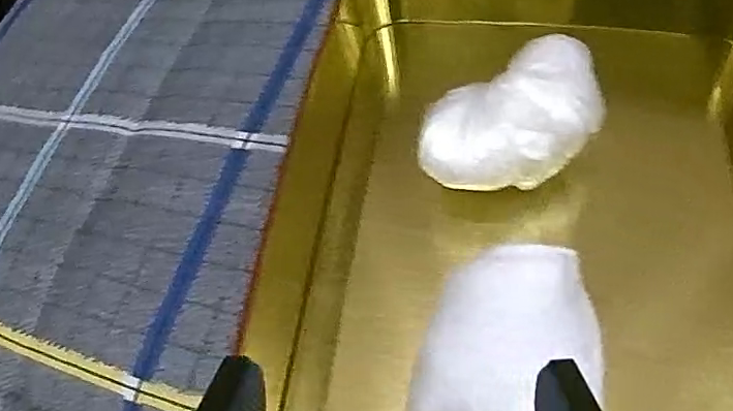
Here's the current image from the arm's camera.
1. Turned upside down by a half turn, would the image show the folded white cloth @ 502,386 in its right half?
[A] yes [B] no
B
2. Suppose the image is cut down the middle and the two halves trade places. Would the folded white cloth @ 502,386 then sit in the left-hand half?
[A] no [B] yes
B
